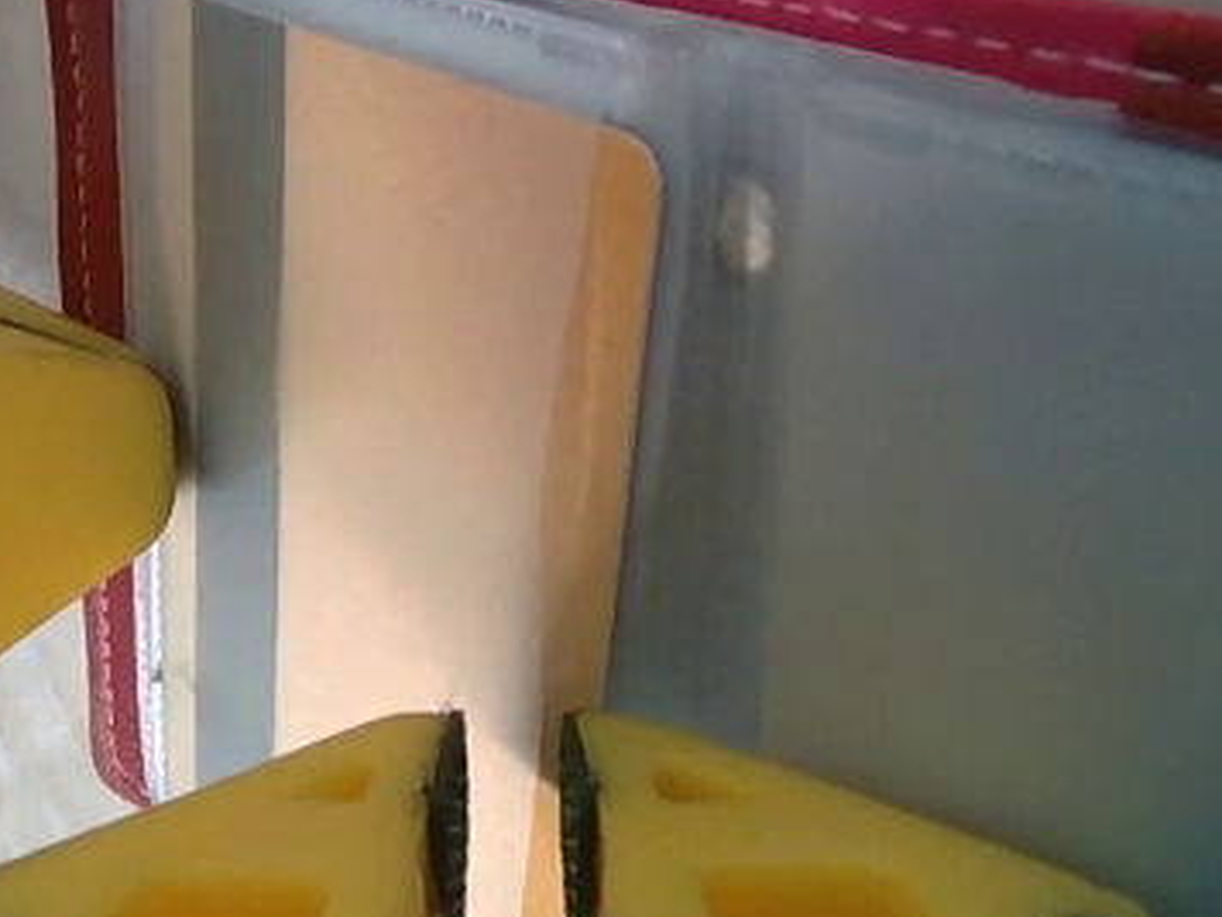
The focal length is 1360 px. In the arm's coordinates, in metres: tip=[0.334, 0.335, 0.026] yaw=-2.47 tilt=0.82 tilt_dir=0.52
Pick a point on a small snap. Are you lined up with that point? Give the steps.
Small snap: pixel (746, 231)
Going straight down, the gripper lands at: (598, 726)
Offset right in the image: about 0.008 m
Offset up in the image: about 0.039 m
Image right, in the arm's axes = (cos(yaw), sin(yaw)) = (cos(-2.47), sin(-2.47)) = (-0.783, -0.622)
Image up, in the arm's axes = (-sin(yaw), cos(yaw)) = (0.622, -0.783)
Move = offset right * image right + offset up * image up = 0.008 * (-0.783, -0.622) + 0.039 * (0.622, -0.783) = (0.018, -0.036) m
Goal = tip + move = (0.334, 0.335) + (0.018, -0.036) = (0.352, 0.299) m
Distance to move = sqrt(0.018^2 + (-0.036)^2) = 0.040 m
Lined up (within 0.02 m)? 0.040 >= 0.02, so no
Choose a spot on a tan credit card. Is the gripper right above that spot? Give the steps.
Tan credit card: pixel (441, 358)
Going straight down, the gripper lands at: (598, 726)
Offset right in the image: about -0.015 m
Offset up in the image: about 0.025 m
Image right, in the arm's axes = (cos(yaw), sin(yaw)) = (cos(-2.47), sin(-2.47)) = (-0.783, -0.622)
Image up, in the arm's axes = (-sin(yaw), cos(yaw)) = (0.622, -0.783)
Move = offset right * image right + offset up * image up = -0.015 * (-0.783, -0.622) + 0.025 * (0.622, -0.783) = (0.027, -0.010) m
Goal = tip + move = (0.334, 0.335) + (0.027, -0.010) = (0.361, 0.325) m
Distance to move = sqrt(0.027^2 + (-0.010)^2) = 0.029 m
Lined up (within 0.02 m)? 0.029 >= 0.02, so no
